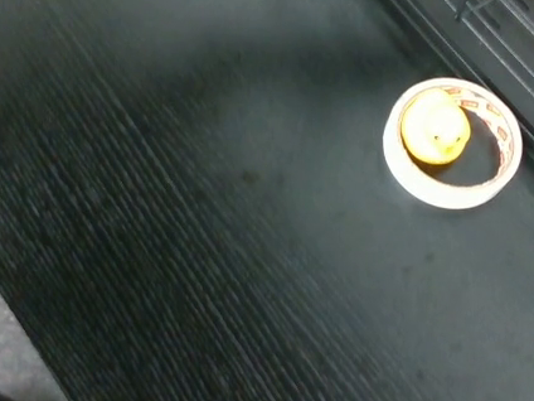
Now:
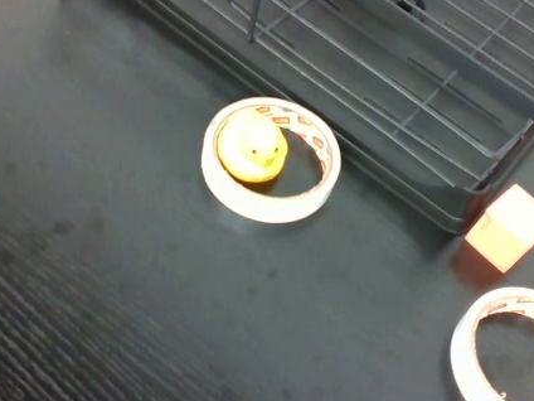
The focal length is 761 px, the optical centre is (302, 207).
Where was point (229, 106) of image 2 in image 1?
[422, 83]
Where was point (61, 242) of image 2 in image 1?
[246, 190]
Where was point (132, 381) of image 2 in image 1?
[286, 330]
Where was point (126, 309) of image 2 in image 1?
[291, 263]
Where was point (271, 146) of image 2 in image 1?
[454, 136]
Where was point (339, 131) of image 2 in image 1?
[526, 126]
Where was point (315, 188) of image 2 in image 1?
[490, 182]
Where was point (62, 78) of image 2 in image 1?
[272, 30]
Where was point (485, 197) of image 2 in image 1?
out of view
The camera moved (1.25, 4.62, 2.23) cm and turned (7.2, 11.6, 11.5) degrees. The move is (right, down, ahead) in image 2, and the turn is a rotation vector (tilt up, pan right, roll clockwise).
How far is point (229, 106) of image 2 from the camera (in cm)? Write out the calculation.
In image 1: (422, 83)
Lens distortion: small
Without the rotation = (422, 83) rotated by (-7.2, -11.6, -11.5) degrees = (250, 174)
Shift in y = 174 − 106 = 68 px
Pixels from centre = 174 − 207 = -33 px
Depth = (focal length × move down − pixels from centre × move ahead) ÷ shift = (761 × 4.62 − (-33) × 2.23) ÷ 68 = (3515.82 − (-73.59)) ÷ 68 = 3589.41 ÷ 68 = 52.8 cm
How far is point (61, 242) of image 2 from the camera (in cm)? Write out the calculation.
In image 1: (246, 190)
Lens distortion: small
Without the rotation = (246, 190) rotated by (-7.2, -11.6, -11.5) degrees = (94, 315)
Shift in y = 315 − 242 = 73 px
Pixels from centre = 315 − 207 = 108 px
Depth = (focal length × move down − pixels from centre × move ahead) ÷ shift = (761 × 4.62 − 108 × 2.23) ÷ 73 = (3515.82 − 240.84) ÷ 73 = 3274.98 ÷ 73 = 44.9 cm
